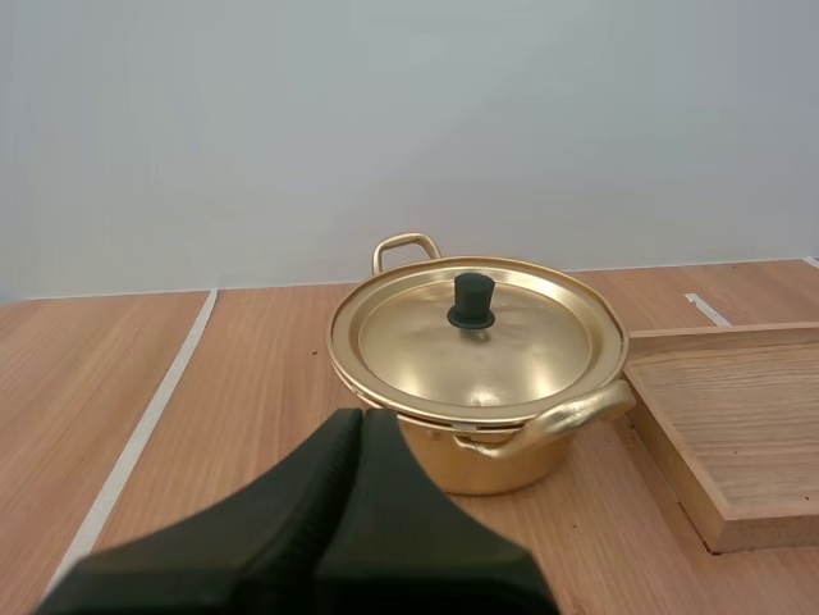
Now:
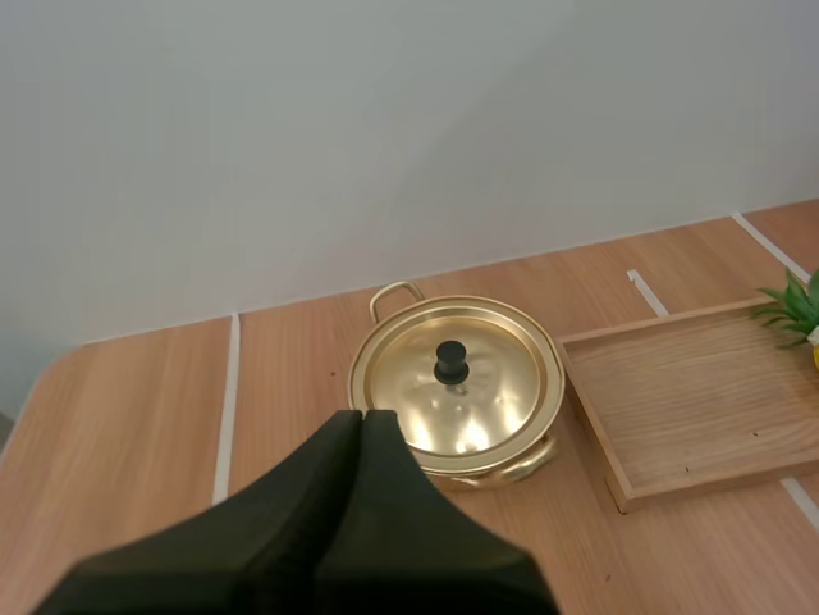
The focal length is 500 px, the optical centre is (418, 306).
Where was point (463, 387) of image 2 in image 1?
[486, 334]
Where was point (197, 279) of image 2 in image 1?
[179, 235]
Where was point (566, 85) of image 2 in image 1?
[626, 55]
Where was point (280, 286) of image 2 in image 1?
[274, 261]
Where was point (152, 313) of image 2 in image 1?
[119, 271]
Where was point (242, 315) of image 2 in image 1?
[222, 291]
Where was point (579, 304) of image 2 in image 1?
[628, 317]
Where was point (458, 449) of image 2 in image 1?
[470, 399]
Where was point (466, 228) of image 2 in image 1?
[497, 221]
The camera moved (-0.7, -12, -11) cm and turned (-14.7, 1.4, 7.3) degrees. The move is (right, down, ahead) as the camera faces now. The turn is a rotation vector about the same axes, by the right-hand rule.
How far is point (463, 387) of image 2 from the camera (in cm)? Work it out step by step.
Match in image 1: (486, 334)
Lens distortion: small
Corrected for the turn = (486, 334) rotated by (14.7, -1.4, -7.3) degrees = (470, 196)
Disparity in y = 196 − 387 = -191 px
Pixels from centre = 196 − 306 = -110 px
Depth = (focal length × move down − pixels from centre × move ahead) / disparity = (500 × (-12) − (-110) × (-11)) / (-191) = (-6000 − 1210) / (-191) = -7210 / (-191) = 37.7 cm
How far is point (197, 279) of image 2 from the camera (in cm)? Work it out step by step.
Match in image 1: (179, 235)
Lens distortion: small
Corrected for the turn = (179, 235) rotated by (14.7, -1.4, -7.3) degrees = (131, 130)
Disparity in y = 130 − 279 = -149 px
Pixels from centre = 130 − 306 = -176 px
Depth = (focal length × move down − pixels from centre × move ahead) / disparity = (500 × (-12) − (-176) × (-11)) / (-149) = (-6000 − 1936) / (-149) = -7936 / (-149) = 53.3 cm
